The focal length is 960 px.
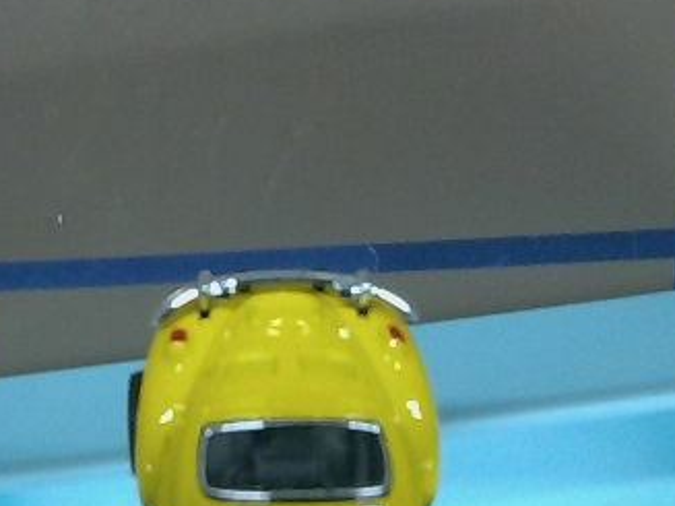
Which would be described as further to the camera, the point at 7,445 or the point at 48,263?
the point at 48,263

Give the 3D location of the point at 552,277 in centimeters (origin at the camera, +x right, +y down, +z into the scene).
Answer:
(7.0, 0.8, 32.6)

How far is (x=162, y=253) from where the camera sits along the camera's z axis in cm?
31.1

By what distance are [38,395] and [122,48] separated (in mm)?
111

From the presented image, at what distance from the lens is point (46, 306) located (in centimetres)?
31.1

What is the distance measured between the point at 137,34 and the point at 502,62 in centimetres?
11.5

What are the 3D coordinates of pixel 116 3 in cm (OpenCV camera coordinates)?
(-6.8, -7.8, 29.2)

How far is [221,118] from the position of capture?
11.94 inches

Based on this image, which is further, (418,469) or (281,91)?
(281,91)

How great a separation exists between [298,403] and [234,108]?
6.79 inches

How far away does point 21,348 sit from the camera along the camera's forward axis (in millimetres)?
313

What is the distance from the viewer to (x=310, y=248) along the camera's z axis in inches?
12.43

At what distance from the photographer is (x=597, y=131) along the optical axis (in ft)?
1.039

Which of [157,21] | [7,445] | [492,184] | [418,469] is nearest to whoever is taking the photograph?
[418,469]

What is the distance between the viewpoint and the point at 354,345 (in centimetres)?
15.9

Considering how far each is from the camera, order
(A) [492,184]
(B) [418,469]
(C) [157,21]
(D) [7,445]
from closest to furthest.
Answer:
(B) [418,469]
(D) [7,445]
(C) [157,21]
(A) [492,184]

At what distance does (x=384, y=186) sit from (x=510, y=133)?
0.141 feet

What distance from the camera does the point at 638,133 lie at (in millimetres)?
318

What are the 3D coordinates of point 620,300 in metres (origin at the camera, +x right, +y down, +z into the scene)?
(0.090, 0.015, 0.321)

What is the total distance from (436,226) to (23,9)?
0.149m

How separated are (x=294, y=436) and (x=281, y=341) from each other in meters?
0.018

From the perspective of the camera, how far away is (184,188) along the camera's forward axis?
0.307 metres

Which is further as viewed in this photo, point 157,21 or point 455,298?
point 455,298
